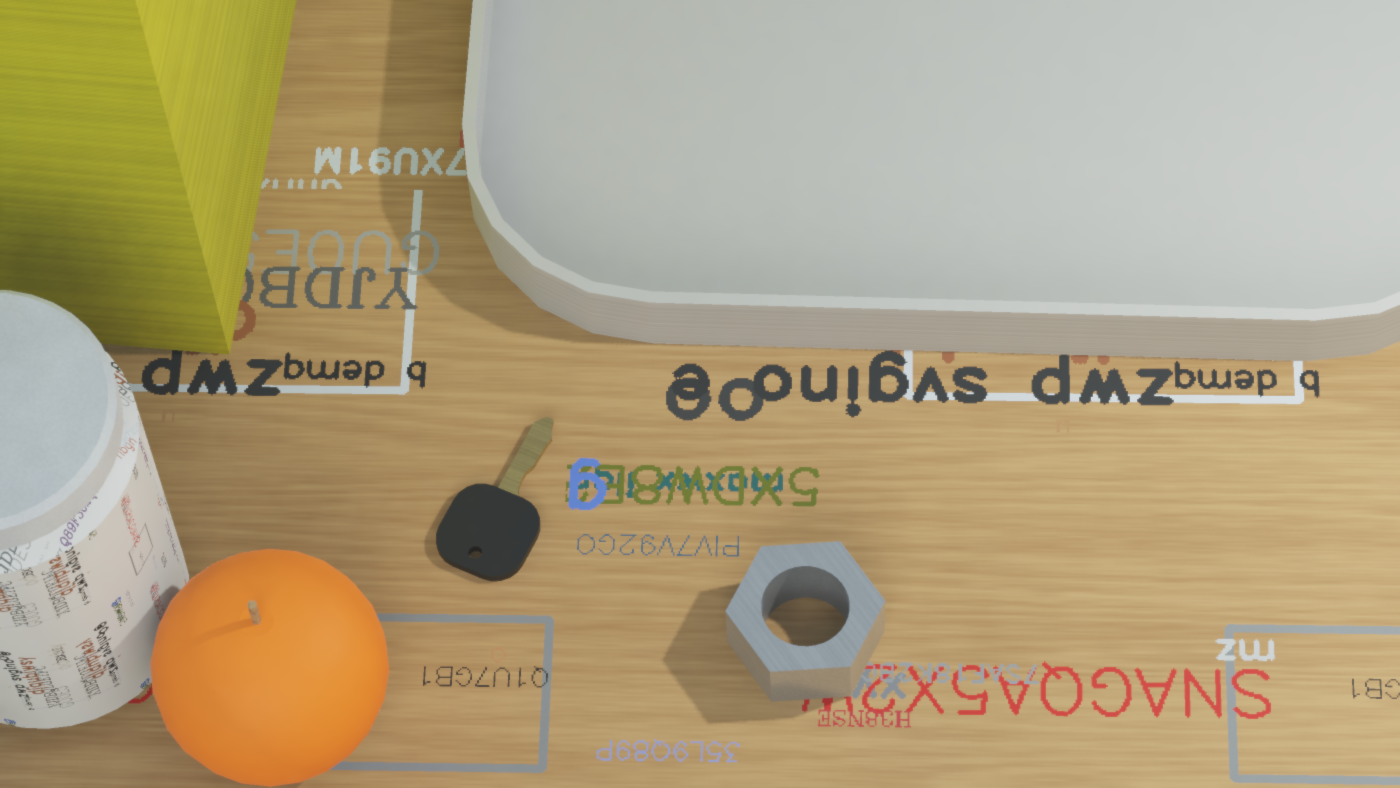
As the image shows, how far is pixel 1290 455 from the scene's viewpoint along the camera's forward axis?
119.0 cm

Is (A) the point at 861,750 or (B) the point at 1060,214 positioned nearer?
(A) the point at 861,750

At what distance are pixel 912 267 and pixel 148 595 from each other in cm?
24.9

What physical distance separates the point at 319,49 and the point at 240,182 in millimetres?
73

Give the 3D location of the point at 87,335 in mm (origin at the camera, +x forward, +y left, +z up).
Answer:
(1078, 159, 15)

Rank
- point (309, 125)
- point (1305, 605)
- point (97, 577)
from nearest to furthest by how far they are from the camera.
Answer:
point (97, 577) → point (1305, 605) → point (309, 125)

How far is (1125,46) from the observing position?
125.4cm

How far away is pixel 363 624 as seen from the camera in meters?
1.122

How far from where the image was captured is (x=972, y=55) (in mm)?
1254

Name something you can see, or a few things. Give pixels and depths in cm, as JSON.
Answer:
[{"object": "key", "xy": [495, 517], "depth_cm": 118.4}]

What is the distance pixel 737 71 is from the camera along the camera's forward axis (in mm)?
1253

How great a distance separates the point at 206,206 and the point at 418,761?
166 millimetres

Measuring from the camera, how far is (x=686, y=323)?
3.943 ft

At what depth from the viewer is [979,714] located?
1.154 meters

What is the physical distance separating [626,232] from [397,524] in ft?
0.375

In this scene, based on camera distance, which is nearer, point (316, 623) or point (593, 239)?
point (316, 623)

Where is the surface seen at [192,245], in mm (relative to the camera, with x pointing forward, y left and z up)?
(1160, 142, 42)

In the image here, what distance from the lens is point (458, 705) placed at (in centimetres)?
116.0
